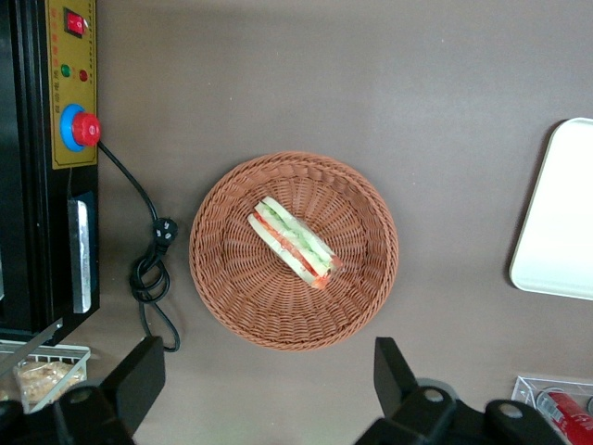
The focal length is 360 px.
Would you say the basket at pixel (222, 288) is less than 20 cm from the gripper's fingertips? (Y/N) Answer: N
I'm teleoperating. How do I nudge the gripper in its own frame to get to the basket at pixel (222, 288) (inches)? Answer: Move the gripper 4.0 in left, 4.1 in down and 14.6 in forward.
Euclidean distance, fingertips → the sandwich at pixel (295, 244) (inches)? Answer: Estimated at 11.6 in.
